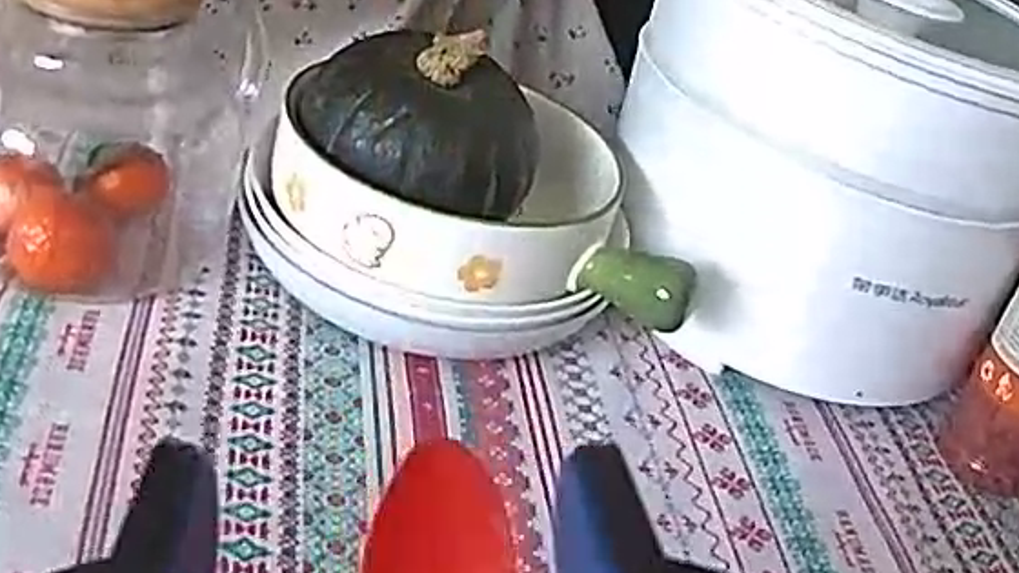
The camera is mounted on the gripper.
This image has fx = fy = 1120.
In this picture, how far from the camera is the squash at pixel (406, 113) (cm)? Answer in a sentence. The camera sees the squash at pixel (406, 113) at a depth of 43.4 centimeters.
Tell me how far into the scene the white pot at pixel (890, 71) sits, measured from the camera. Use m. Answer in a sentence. From where the picture was taken, the white pot at pixel (890, 71) is about 0.399 meters away.
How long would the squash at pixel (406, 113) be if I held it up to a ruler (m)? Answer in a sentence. The estimated length of the squash at pixel (406, 113) is 0.102 meters.
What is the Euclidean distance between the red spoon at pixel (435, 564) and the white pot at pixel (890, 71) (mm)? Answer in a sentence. Taking depth into account, the red spoon at pixel (435, 564) and the white pot at pixel (890, 71) are 311 millimeters apart.
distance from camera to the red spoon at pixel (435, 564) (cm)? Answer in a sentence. From the viewpoint of this photo, the red spoon at pixel (435, 564) is 17.6 centimeters away.
